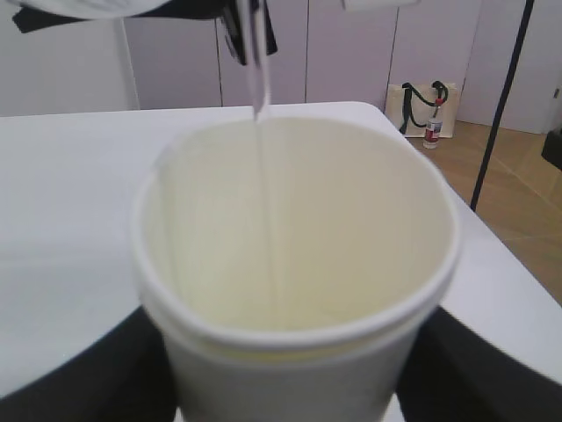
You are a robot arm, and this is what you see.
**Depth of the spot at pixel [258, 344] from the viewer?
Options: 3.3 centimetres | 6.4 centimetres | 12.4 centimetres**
6.4 centimetres

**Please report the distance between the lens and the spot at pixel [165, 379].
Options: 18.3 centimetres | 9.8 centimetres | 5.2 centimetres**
9.8 centimetres

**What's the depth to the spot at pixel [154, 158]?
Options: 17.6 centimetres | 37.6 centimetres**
37.6 centimetres

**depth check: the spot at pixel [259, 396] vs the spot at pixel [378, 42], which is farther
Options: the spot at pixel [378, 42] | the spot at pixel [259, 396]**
the spot at pixel [378, 42]

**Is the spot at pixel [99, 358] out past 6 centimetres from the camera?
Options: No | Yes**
Yes

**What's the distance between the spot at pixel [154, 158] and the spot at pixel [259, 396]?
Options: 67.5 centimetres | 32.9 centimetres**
32.9 centimetres

